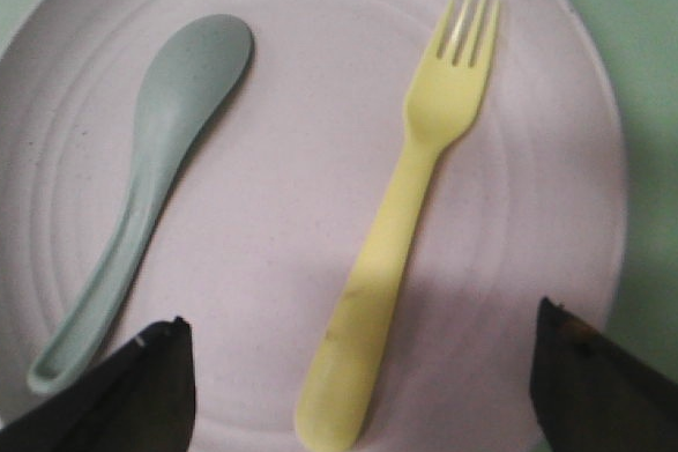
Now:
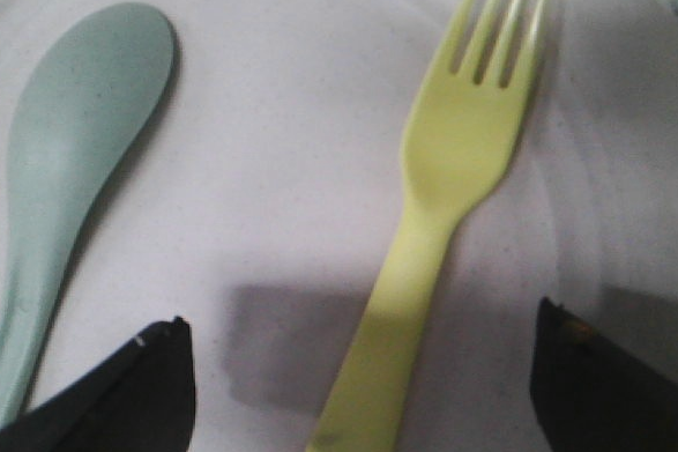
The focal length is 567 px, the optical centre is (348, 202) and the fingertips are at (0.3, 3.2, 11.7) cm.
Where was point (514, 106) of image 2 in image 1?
[478, 79]
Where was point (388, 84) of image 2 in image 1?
[396, 67]
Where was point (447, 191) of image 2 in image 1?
[434, 132]
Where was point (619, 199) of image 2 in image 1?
[548, 140]
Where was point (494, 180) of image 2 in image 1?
[465, 127]
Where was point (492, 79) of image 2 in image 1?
[464, 62]
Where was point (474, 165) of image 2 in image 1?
[451, 114]
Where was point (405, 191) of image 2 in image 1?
[406, 132]
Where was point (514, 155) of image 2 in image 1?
[478, 111]
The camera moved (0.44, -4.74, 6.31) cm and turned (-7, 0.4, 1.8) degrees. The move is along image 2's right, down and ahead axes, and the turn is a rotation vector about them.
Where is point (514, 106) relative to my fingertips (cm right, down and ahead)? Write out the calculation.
Same point in image 1: (478, 79)
Lens distortion: small
Corrected for the turn = (478, 79) rotated by (7, -0.4, -1.8) degrees = (473, 0)
Disparity in y = 0 - 106 = -106 px
Pixels from centre = 0 - 202 = -202 px
Depth = (focal length × move down - pixels from centre × move ahead) / disparity = (567 × (-4.74) - (-202) × 6.31) / (-106) = (-2687.58 - (-1274.62)) / (-106) = -1412.96 / (-106) = 13.3 cm
Right of the camera = (x - centre x) × depth / focal length = (514 - 348) × 13.3 / 567 = 3.9 cm
Down from the camera = (y - centre y) × depth / focal length = (106 - 202) × 13.3 / 567 = -2.3 cm
Offset = (right, down, depth) - fingertips = (3.9, -2.3, 13.3) - (0.3, 3.2, 11.7) = (3.6, -5.5, 1.6) cm
Between the fingers? no
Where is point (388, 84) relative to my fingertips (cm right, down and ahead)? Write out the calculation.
Same point in image 1: (396, 67)
Lens distortion: small
Corrected for the turn = (396, 67) rotated by (7, -0.4, -1.8) degrees = (388, -10)
Disparity in y = -10 - 84 = -94 px
Pixels from centre = -10 - 202 = -212 px
Depth = (focal length × move down - pixels from centre × move ahead) / disparity = (567 × (-4.74) - (-212) × 6.31) / (-94) = (-2687.58 - (-1337.72)) / (-94) = -1349.86 / (-94) = 14.4 cm
Right of the camera = (x - centre x) × depth / focal length = (388 - 348) × 14.4 / 567 = 1.0 cm
Down from the camera = (y - centre y) × depth / focal length = (84 - 202) × 14.4 / 567 = -3.0 cm
Offset = (right, down, depth) - fingertips = (1.0, -3.0, 14.4) - (0.3, 3.2, 11.7) = (0.7, -6.2, 2.7) cm
Between the fingers? no
